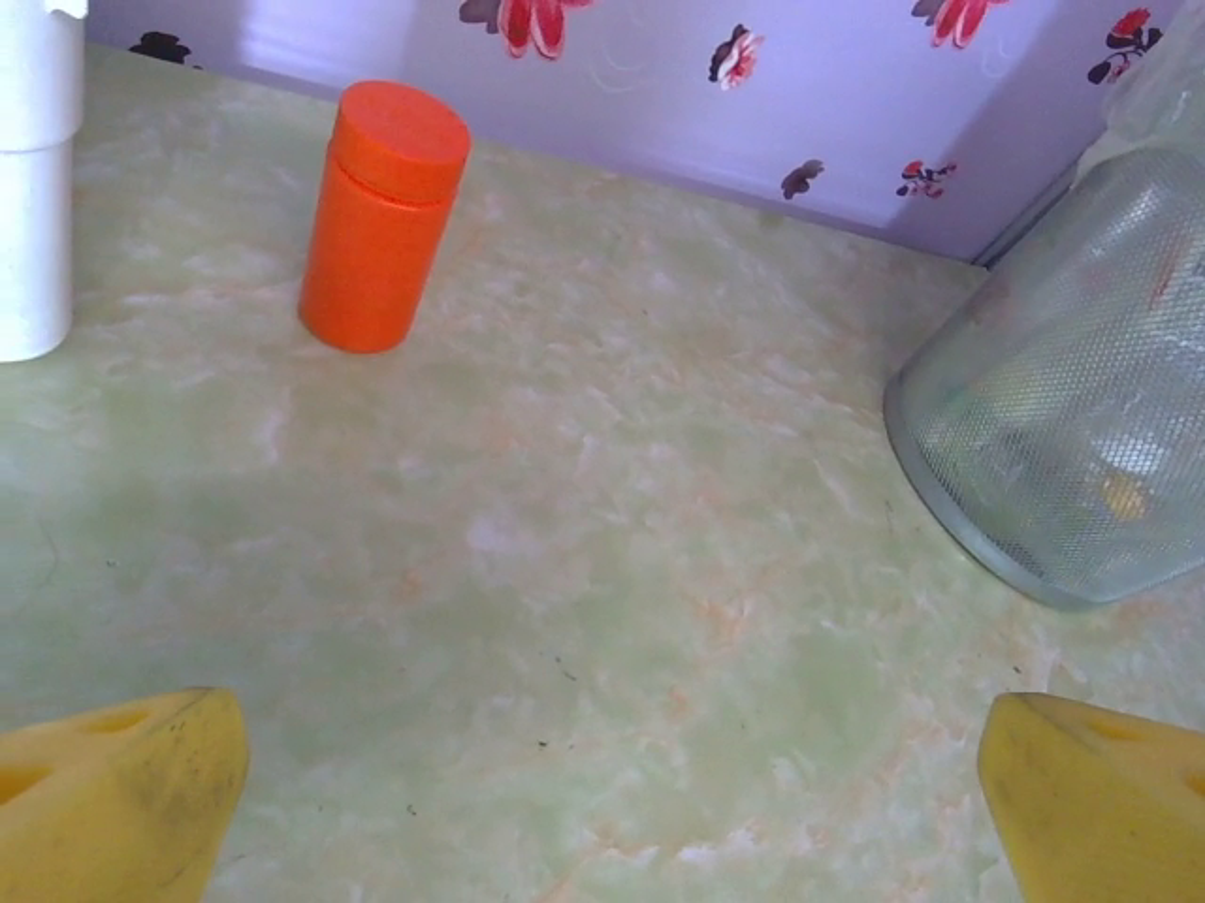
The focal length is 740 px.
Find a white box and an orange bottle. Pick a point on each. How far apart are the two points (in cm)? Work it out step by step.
White box: pixel (34, 189), depth ≈ 21.5 cm
Orange bottle: pixel (383, 217), depth ≈ 28.7 cm
Difference across the image ≈ 8.3 cm
Depth difference = 28.7 − 21.5 = 7.2 cm
Total distance = √(difference across the image² + depth difference²) = √(8.3² + 7.2²) = 11.0 cm
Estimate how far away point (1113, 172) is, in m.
0.385
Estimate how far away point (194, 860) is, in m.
0.082
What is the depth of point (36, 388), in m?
0.271
